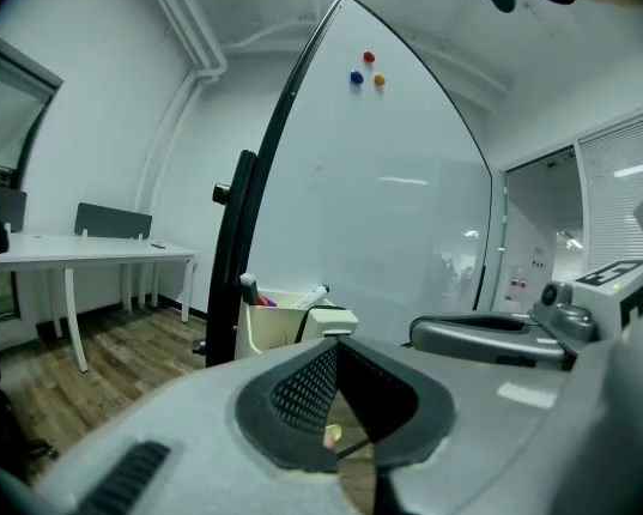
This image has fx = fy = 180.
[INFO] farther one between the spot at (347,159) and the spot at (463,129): The spot at (463,129).
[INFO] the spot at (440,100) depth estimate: 15.8 in.
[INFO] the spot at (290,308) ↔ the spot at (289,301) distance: 1.9 in.
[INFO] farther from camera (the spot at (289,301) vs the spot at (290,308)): The spot at (289,301).
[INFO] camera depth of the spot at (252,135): 62.5 in.
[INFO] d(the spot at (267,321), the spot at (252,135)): 80.1 in.
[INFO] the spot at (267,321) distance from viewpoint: 7.5 in.
